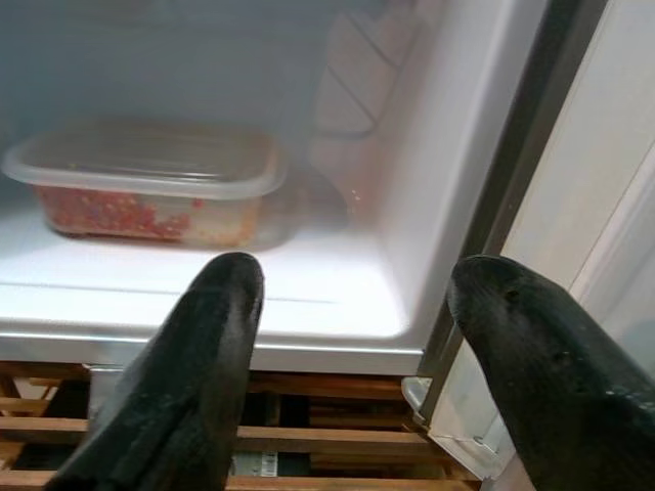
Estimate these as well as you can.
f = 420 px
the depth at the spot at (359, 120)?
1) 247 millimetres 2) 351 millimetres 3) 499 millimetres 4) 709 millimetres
2

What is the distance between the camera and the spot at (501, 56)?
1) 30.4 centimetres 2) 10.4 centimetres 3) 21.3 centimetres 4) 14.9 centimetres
4

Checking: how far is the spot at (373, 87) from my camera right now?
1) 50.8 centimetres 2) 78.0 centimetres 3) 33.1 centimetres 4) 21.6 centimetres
3

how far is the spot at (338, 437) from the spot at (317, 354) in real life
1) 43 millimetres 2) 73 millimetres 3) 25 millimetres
1

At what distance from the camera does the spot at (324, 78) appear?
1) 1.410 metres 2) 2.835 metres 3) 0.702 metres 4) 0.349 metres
4

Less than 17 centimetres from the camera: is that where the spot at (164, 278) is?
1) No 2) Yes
1

